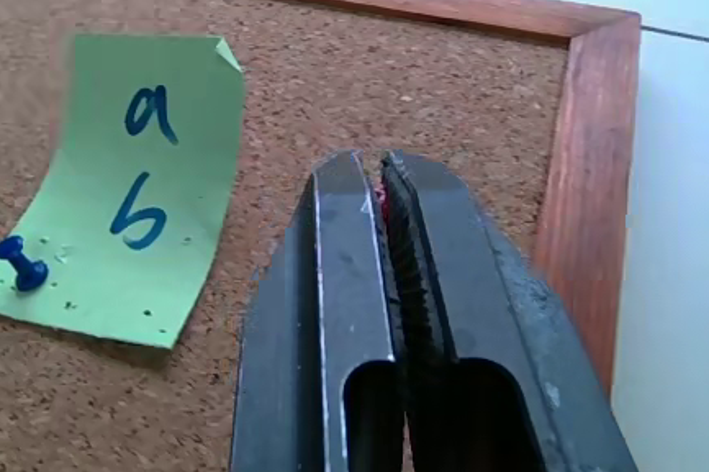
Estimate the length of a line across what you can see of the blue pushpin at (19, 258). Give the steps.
Physical span: about 1.3 cm
Opposite edges: (7, 238), (37, 287)
Apparent span = sqrt((37 - 7)^2 + (287 - 238)^2) = 57 px
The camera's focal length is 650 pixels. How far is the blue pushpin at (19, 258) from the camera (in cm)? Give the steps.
Distance = focal length * physical span / apparent span = 650 * 1.3 / 57 = 14.8 cm
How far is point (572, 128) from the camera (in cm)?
15.9
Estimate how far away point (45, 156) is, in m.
0.17
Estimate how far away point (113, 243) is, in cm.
14.7
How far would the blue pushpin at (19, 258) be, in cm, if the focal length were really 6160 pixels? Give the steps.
Distance = focal length * physical span / apparent span = 6160 * 1.3 / 57 = 140.5 cm
